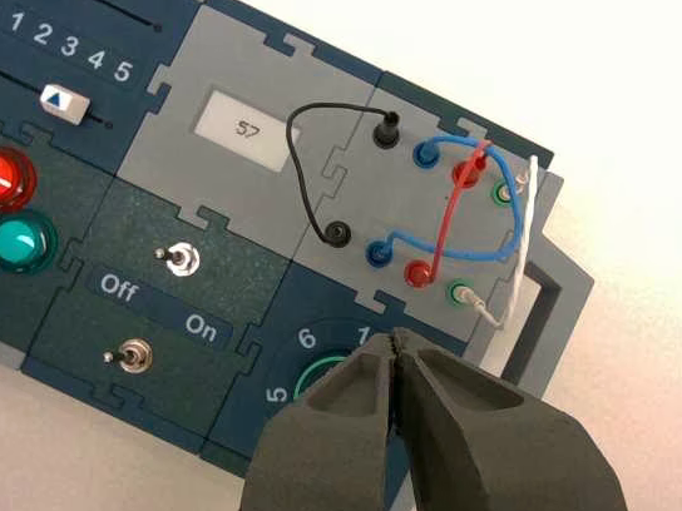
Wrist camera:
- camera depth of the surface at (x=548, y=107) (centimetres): 36
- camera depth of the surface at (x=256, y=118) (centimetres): 28
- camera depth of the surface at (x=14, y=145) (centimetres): 28
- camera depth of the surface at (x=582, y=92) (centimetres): 36
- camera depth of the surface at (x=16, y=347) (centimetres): 27
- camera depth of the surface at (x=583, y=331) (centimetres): 35
